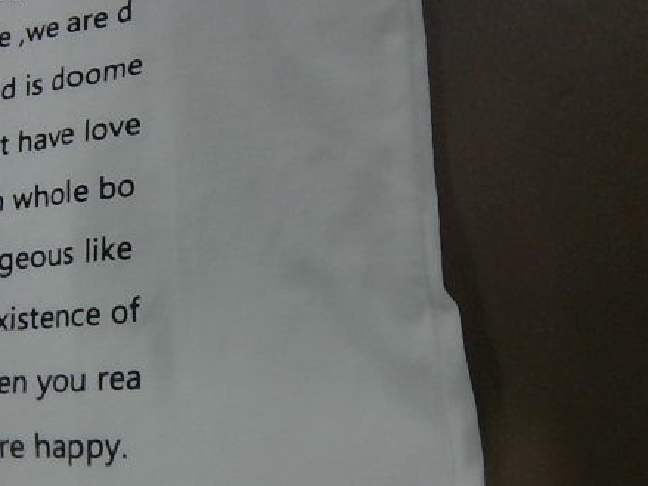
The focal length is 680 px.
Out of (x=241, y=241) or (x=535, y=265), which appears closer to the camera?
(x=535, y=265)

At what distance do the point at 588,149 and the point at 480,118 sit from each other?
0.105 ft

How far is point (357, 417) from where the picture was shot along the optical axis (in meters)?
0.208

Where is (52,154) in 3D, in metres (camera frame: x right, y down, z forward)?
(-0.102, -0.033, 0.249)

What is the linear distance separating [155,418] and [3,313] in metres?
0.073

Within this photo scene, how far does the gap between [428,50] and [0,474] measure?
0.681 feet

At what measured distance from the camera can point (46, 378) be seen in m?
0.237

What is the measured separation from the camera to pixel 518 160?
0.691 ft

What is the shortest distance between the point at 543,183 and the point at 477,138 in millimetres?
24

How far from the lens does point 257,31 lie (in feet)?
0.768

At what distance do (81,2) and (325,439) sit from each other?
185 mm

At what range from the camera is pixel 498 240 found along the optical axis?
8.23 inches

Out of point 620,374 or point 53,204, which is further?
point 53,204

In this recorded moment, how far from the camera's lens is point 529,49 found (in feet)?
0.702

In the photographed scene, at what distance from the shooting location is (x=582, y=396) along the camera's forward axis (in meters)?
0.198

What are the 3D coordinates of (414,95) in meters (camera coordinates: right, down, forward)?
(0.028, -0.047, 0.218)

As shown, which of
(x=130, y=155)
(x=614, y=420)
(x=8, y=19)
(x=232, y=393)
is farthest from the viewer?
(x=8, y=19)

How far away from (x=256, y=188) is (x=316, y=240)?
0.028 m

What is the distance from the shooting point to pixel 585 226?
0.204 m

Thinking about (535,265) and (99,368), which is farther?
(99,368)

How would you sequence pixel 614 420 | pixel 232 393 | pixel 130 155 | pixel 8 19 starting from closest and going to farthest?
1. pixel 614 420
2. pixel 232 393
3. pixel 130 155
4. pixel 8 19

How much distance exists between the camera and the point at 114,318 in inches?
9.20

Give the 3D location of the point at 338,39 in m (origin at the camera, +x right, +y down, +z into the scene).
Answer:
(0.005, -0.068, 0.226)
